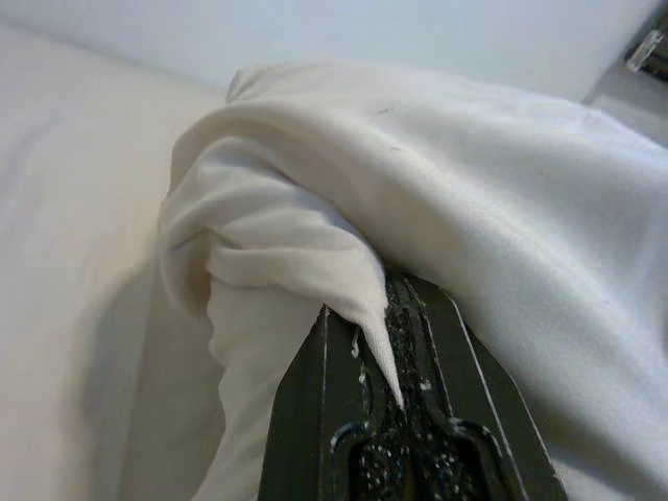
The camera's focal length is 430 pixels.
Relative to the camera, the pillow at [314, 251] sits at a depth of 93 mm.
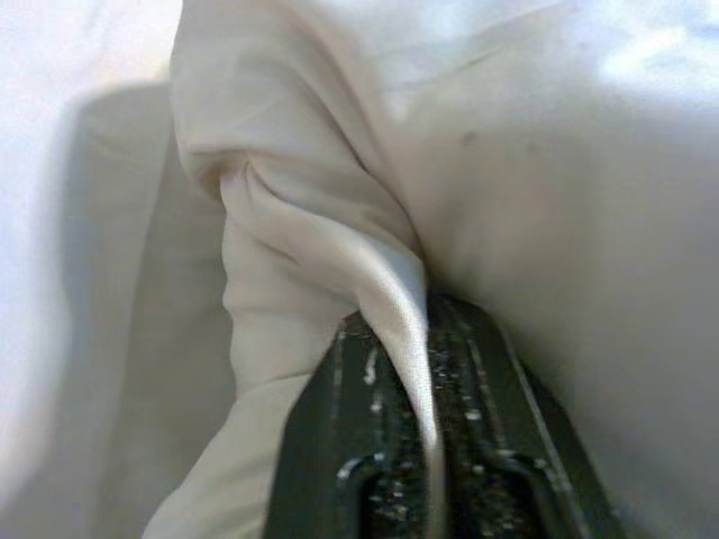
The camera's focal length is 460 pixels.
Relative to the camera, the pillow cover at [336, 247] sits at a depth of 80 mm.
